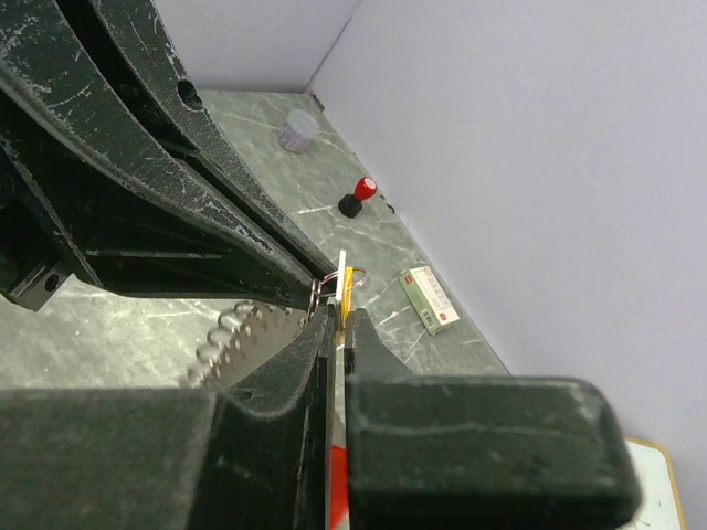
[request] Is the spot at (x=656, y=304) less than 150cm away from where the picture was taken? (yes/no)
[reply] yes
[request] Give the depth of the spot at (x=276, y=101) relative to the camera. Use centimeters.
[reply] 85.2cm
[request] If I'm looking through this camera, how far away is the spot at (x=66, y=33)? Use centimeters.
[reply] 9.6cm
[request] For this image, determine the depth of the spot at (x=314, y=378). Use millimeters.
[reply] 83mm
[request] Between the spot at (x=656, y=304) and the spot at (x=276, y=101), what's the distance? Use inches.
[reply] 29.4in
